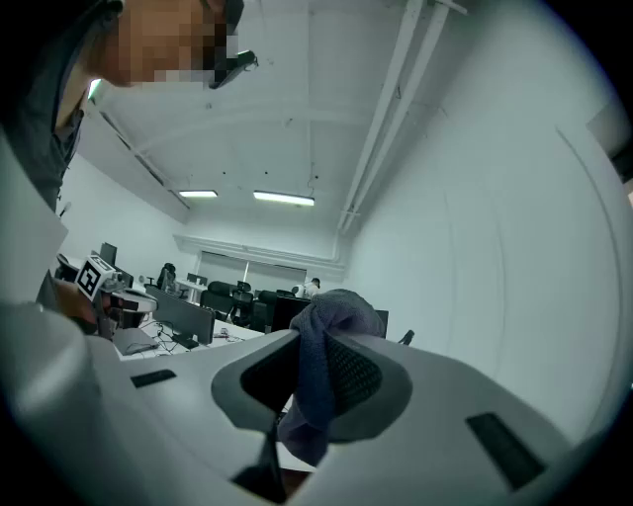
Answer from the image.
Work out how far the cloth at [322, 371] is from pixel [254, 236]. Give it in feet. Tell me briefly.
=> 13.0 feet
What distance is pixel [348, 148] from the camera at, in feet? Tell me briefly.
=> I'd say 6.5 feet.
what depth is pixel [269, 258] at
Give it in feet. Tell me briefly.
=> It's 12.7 feet away.
Guess how far the cloth at [322, 371] is from the lens. Give it in feet. Tell me briefly.
=> Looks like 0.3 feet.
Estimate how far from the lens pixel [254, 236] is. Give it in feet. Tell me briefly.
=> Looks like 12.0 feet.
which of pixel [418, 314] and pixel [266, 183] does the camera see from farther away
Tell me briefly.
=> Looks like pixel [266, 183].
Looking at this photo, what's the depth of pixel [417, 233], in feet? Tell me briefly.
=> About 3.8 feet.
